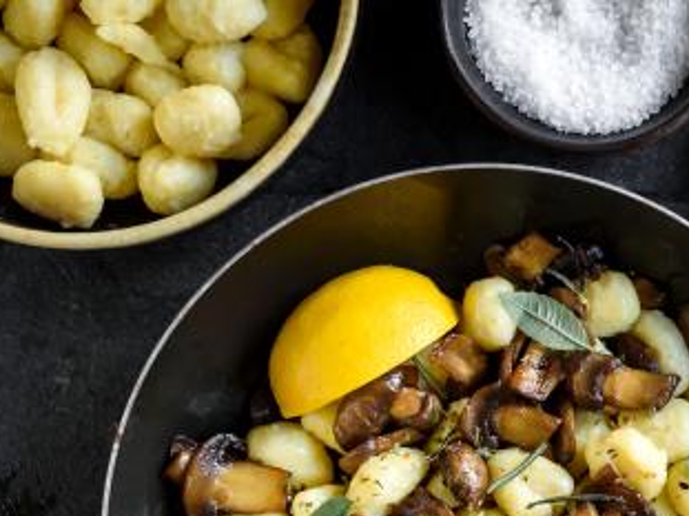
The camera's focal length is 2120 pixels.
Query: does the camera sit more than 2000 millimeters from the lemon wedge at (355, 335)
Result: Nope
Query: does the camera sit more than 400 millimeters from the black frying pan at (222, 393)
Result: Yep
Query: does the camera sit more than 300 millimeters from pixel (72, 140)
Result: Yep
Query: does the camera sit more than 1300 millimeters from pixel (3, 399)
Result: Nope
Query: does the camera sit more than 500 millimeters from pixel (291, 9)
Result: Yep
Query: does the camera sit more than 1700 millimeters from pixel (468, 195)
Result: Nope
